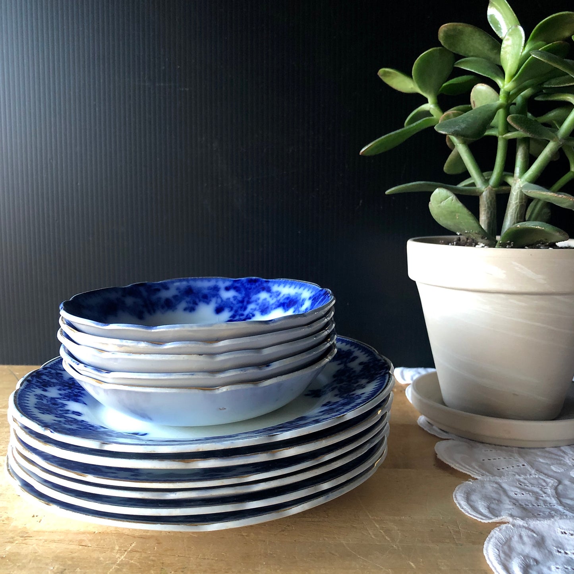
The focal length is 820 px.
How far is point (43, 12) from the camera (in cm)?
56.5
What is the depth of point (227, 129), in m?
0.580
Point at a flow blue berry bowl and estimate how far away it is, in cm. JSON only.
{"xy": [197, 309], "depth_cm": 48.9}
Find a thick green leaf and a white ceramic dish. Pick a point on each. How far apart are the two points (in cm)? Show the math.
Thick green leaf: at (431, 188), depth ≈ 48.1 cm
White ceramic dish: at (128, 433), depth ≈ 37.8 cm
Offset in the image plane ≈ 20.1 cm
Depth offset = 48.1 − 37.8 = 10.3 cm
Straight-line distance = √(offset in the image plane² + depth offset²) = √(20.1² + 10.3²) = 22.6 cm
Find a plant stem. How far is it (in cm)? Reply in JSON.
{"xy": [519, 170], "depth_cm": 48.1}
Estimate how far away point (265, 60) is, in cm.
57.0
